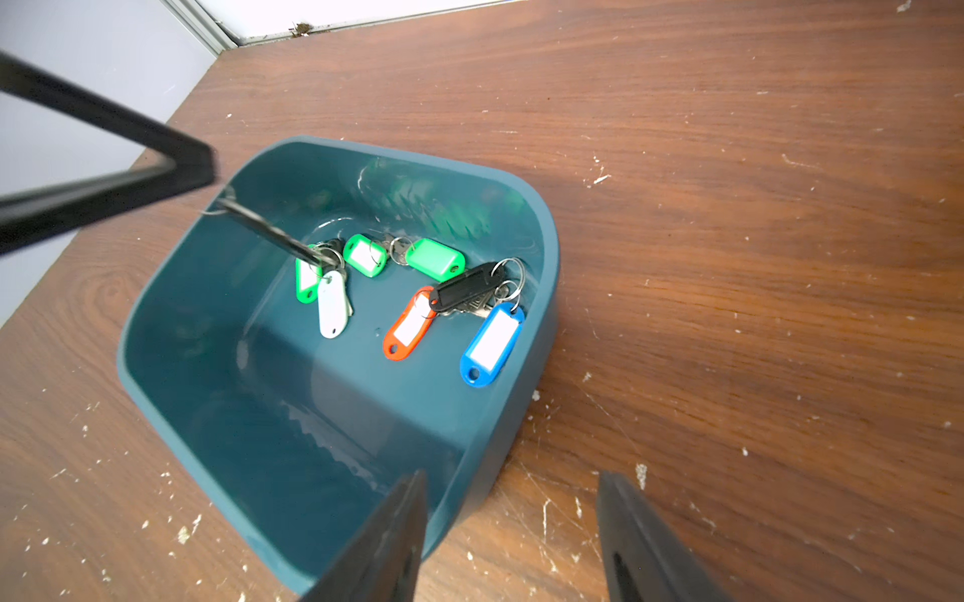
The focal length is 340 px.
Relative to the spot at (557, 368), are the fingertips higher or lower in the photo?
In the photo, the fingertips appear lower than the spot at (557, 368).

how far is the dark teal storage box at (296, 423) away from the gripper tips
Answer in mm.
It measures 175 mm.

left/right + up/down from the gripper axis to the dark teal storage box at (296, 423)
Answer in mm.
Shift 127 mm to the left and 72 mm down.

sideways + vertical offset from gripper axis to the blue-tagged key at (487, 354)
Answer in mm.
To line the gripper up with the blue-tagged key at (487, 354) in its own frame, it should move 6 mm to the left and 20 mm down.

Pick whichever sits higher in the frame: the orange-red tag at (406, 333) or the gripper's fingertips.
The orange-red tag at (406, 333) is higher in the frame.

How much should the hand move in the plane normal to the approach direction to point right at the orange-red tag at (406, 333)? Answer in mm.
The sideways and vertical offset from the gripper's axis to the orange-red tag at (406, 333) is 57 mm to the left and 24 mm down.

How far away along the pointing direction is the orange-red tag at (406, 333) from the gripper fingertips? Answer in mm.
Around 119 mm forward.

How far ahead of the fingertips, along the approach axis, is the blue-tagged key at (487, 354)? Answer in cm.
Roughly 9.3 cm ahead of the tips.

